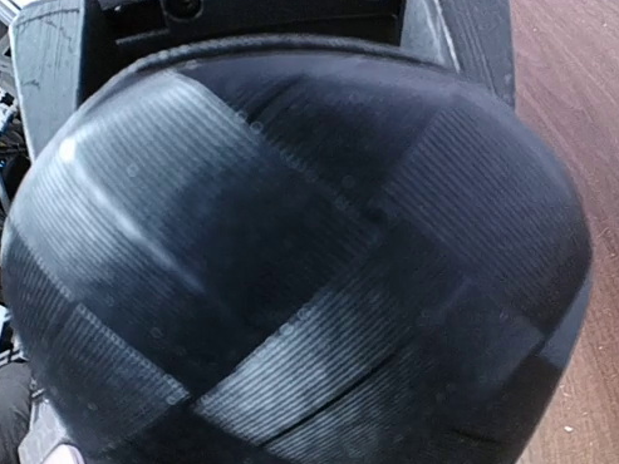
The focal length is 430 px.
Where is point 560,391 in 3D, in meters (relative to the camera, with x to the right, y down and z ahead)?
(0.173, 0.108, 0.243)

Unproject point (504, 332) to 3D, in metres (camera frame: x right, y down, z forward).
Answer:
(0.023, 0.012, 0.046)

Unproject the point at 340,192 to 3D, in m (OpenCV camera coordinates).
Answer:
(0.003, -0.004, 0.038)

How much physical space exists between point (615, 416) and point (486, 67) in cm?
27.2

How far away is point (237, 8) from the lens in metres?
0.081

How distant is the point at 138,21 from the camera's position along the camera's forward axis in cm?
8.6

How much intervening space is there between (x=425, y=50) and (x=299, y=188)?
0.159 feet

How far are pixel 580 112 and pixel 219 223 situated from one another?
412 millimetres

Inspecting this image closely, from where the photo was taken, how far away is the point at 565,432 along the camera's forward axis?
0.746 feet

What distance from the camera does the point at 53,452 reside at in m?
0.429

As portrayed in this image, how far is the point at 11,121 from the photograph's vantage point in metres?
3.453

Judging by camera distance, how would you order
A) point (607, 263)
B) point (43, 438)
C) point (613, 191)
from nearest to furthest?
point (607, 263)
point (613, 191)
point (43, 438)

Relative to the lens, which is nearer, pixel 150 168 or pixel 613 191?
pixel 150 168

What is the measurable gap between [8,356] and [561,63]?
0.996 m

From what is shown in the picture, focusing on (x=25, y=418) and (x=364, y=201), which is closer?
(x=364, y=201)

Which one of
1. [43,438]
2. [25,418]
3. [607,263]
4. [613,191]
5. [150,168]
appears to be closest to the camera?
[150,168]

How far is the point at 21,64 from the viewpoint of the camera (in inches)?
2.43

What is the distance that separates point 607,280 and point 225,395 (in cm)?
31.4

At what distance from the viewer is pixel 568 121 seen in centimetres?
33.7

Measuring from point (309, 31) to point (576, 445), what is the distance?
0.287 m

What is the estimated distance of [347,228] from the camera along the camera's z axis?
0.038 metres

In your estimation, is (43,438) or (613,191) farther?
(43,438)

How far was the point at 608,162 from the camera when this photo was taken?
0.298 m
